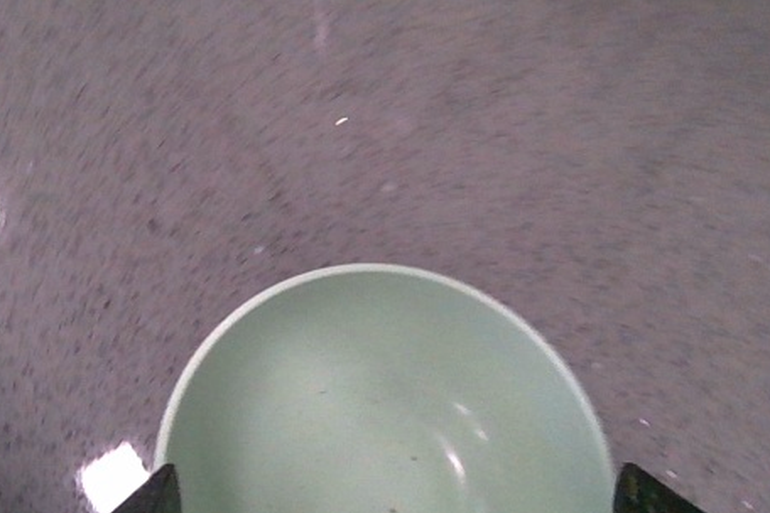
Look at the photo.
the green bowl at pixel <389, 491> along-axis offset from the jaw tips:
0.101 m
lateral correction for the green bowl at pixel <389, 491>:
right
the green bowl at pixel <389, 491> height off gripper centerline, wrist view:
0.098 m down
